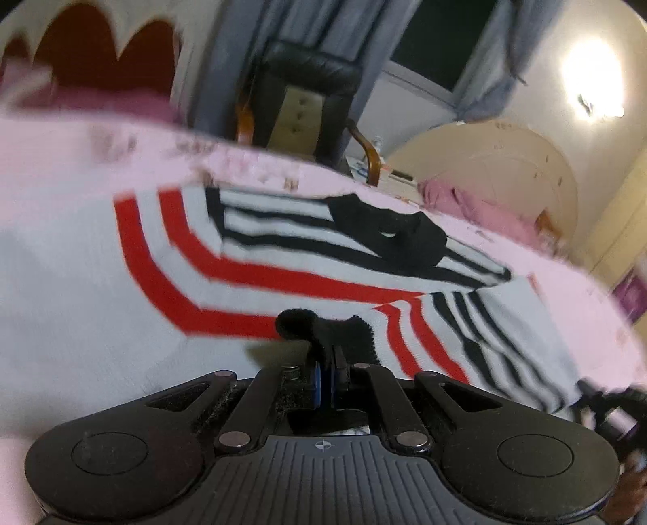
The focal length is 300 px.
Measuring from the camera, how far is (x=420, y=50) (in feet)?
3.910

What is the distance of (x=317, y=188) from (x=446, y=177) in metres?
1.575

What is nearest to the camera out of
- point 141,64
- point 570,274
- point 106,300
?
point 106,300

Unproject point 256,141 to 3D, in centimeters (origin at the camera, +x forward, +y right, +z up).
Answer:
(109.9, -27.2, 55.7)

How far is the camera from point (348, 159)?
1496 mm

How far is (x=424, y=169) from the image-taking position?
1.589 meters

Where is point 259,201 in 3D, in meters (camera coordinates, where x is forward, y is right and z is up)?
(0.263, -0.058, 0.071)

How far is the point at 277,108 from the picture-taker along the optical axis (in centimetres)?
105.1

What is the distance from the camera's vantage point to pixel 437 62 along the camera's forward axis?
124.9 centimetres

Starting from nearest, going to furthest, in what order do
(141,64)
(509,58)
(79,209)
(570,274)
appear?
1. (79,209)
2. (570,274)
3. (141,64)
4. (509,58)

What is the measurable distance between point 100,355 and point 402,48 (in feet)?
5.605

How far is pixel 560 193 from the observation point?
5.574 feet

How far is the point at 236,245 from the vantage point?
21.2cm

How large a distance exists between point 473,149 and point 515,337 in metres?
1.612

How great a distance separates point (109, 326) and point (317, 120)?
123.0cm

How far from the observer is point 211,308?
0.173 metres

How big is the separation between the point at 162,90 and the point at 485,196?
1955mm

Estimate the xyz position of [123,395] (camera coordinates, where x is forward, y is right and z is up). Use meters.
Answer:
(0.115, -0.097, -0.055)

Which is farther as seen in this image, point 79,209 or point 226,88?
point 226,88

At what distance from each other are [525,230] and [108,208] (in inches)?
86.00

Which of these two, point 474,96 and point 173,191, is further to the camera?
point 474,96

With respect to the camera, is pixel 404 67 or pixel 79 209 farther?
pixel 404 67

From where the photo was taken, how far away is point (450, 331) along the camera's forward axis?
24.6cm
